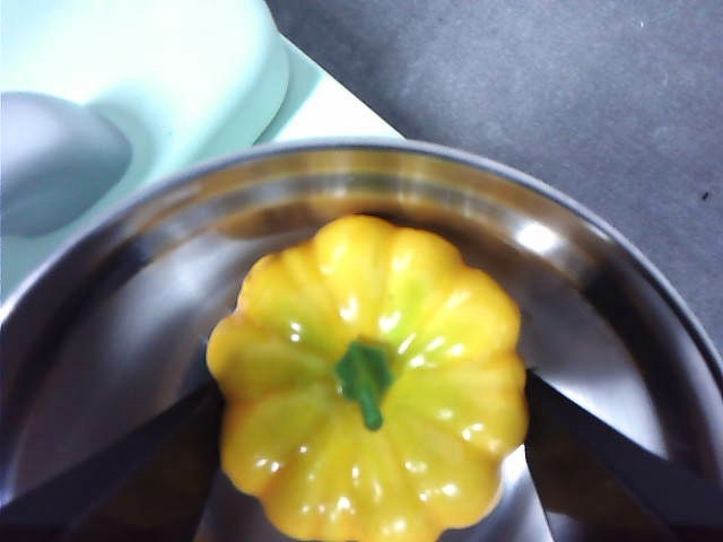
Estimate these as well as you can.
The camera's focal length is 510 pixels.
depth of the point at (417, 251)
Maybe 0.112 m.
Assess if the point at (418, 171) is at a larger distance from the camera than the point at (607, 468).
yep
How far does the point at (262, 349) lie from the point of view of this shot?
I'd say 0.107 m.
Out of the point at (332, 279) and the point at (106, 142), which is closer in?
It looks like the point at (332, 279) is nearer.
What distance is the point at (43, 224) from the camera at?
0.134 m or so.
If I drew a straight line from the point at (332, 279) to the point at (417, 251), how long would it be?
That's roughly 0.020 m.
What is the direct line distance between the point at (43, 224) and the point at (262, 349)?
I get 0.074 m.
